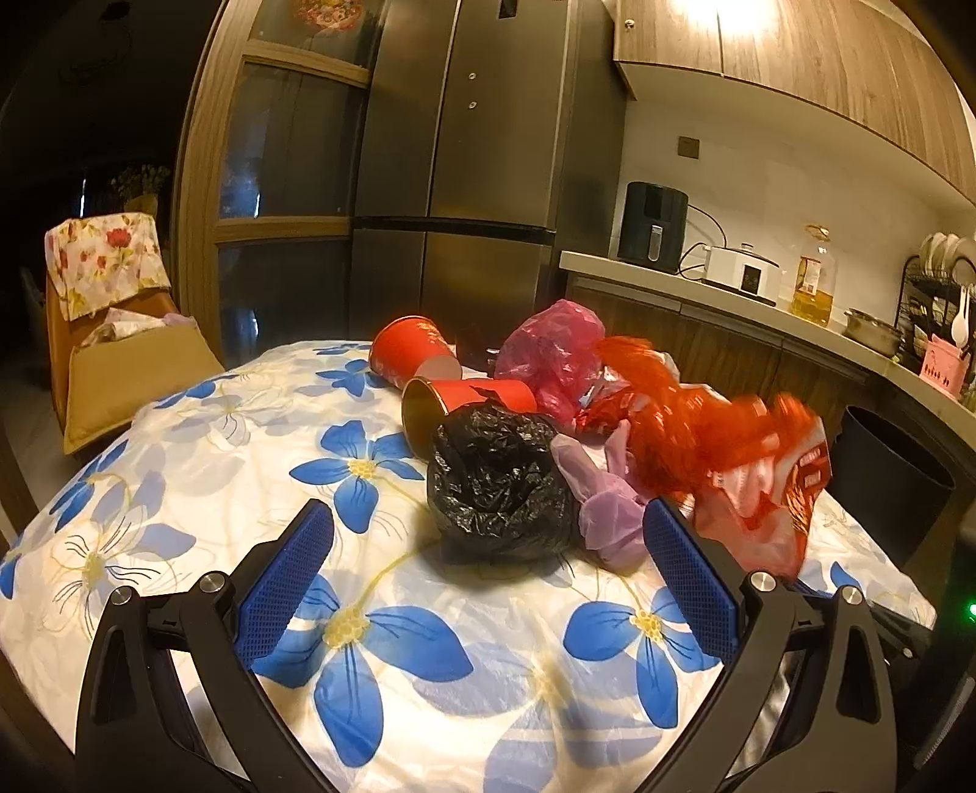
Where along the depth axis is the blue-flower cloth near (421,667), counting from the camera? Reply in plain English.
I'd say 5 inches.
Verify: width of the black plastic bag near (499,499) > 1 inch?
yes
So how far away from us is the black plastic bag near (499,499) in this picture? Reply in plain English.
Maybe 7 inches.
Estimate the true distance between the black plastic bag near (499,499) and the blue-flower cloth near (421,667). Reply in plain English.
I'd say 3 inches.
